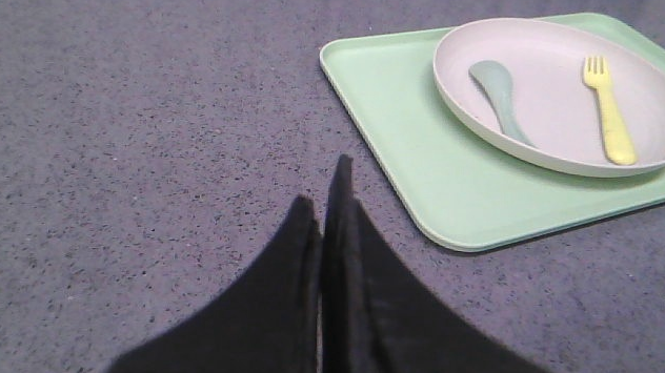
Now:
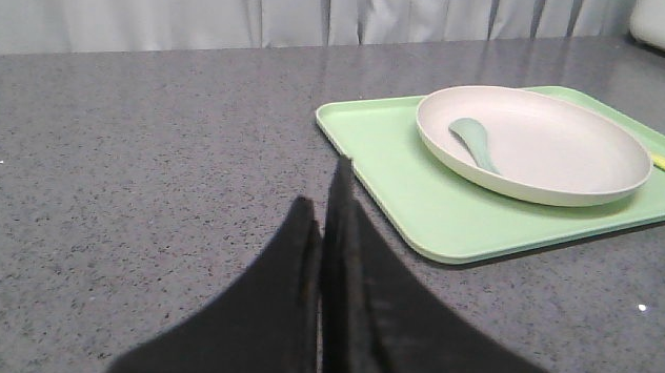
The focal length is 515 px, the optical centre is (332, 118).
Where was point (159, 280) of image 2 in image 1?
[143, 273]
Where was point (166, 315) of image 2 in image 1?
[151, 319]
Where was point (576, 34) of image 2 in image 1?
out of view
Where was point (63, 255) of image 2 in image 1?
[38, 243]
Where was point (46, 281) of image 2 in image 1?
[20, 276]
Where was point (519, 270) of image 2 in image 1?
[537, 256]
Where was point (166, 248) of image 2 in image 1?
[151, 232]
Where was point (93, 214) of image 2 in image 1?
[70, 189]
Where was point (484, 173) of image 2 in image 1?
[506, 139]
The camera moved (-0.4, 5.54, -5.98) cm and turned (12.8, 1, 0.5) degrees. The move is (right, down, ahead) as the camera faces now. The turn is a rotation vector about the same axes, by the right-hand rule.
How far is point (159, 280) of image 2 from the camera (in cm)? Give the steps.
In image 1: (143, 273)
Lens distortion: small
Without the rotation = (143, 273) rotated by (-12.8, -1, -0.5) degrees = (115, 414)
Shift in y = 414 − 280 = 134 px
Pixels from centre = 414 − 118 = 296 px
Depth = (focal length × move down − pixels from centre × move ahead) / shift = (515 × 5.54 − 296 × (-5.98)) / 134 = (2853.1 − (-1770.08)) / 134 = 4623.18 / 134 = 34.5 cm
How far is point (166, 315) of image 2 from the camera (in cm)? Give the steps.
In image 1: (151, 319)
Lens distortion: small
Without the rotation = (151, 319) rotated by (-12.8, -1, -0.5) degrees = (120, 471)
Shift in y = 471 − 315 = 156 px
Pixels from centre = 471 − 118 = 353 px
Depth = (focal length × move down − pixels from centre × move ahead) / shift = (515 × 5.54 − 353 × (-5.98)) / 156 = (2853.1 − (-2110.94)) / 156 = 4964.04 / 156 = 31.8 cm
